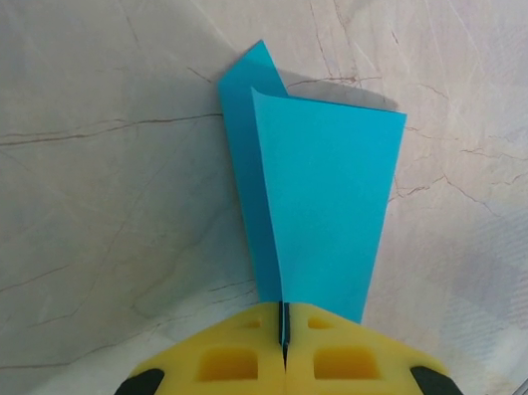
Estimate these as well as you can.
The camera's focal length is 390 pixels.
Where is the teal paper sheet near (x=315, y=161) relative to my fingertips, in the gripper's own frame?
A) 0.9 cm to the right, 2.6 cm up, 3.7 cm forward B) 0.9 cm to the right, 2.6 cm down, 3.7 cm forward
A)
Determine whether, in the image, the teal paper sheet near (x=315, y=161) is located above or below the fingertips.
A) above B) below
A)
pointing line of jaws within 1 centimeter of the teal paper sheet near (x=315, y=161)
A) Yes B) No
B)
